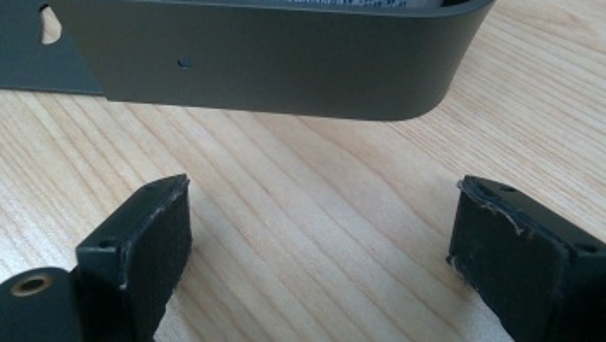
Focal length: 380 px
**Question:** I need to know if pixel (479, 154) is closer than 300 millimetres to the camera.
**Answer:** Yes

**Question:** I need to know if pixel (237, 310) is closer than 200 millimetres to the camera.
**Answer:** Yes

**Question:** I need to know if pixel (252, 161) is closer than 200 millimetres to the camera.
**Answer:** Yes

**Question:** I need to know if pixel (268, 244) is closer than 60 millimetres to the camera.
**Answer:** No

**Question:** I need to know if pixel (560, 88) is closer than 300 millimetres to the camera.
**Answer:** Yes

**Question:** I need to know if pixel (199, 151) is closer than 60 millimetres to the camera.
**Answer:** No

